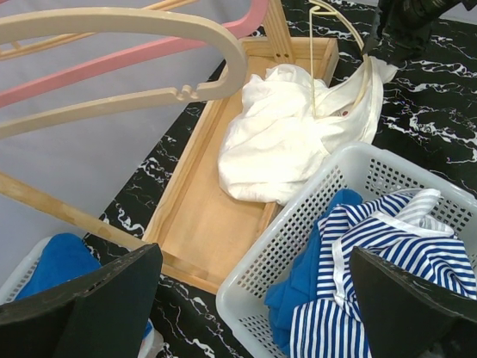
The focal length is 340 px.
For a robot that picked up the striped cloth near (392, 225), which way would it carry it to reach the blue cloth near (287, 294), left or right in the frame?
left
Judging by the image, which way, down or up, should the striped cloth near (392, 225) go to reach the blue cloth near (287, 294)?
down
